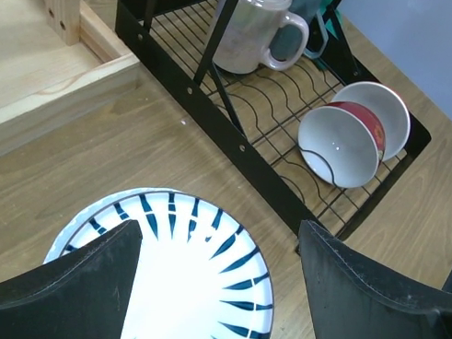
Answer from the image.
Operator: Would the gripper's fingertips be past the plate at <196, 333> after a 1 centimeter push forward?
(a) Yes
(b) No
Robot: b
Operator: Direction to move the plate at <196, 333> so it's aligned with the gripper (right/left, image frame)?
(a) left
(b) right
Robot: b
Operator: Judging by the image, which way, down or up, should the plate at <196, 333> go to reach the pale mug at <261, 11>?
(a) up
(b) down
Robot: a
